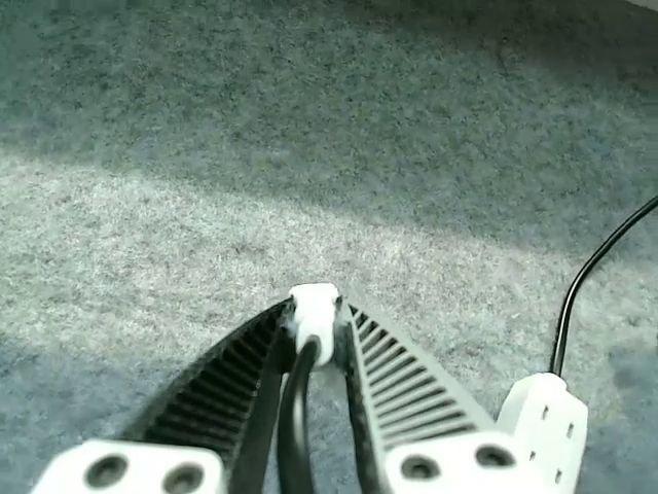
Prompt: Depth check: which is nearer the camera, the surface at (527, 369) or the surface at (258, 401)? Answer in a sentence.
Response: Of the surface at (527, 369) and the surface at (258, 401), nearest the camera position is the surface at (258, 401).

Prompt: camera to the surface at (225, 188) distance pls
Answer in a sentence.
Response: The surface at (225, 188) is at a depth of 215 millimetres.

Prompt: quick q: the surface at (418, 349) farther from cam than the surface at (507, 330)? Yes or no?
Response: No.

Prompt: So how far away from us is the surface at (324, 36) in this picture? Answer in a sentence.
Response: Relative to the camera, the surface at (324, 36) sits at a depth of 269 millimetres.

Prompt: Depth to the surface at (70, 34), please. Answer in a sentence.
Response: The image puts the surface at (70, 34) at a depth of 227 millimetres.

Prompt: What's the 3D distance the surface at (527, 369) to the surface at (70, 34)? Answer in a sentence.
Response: The distance from the surface at (527, 369) to the surface at (70, 34) is 272 millimetres.

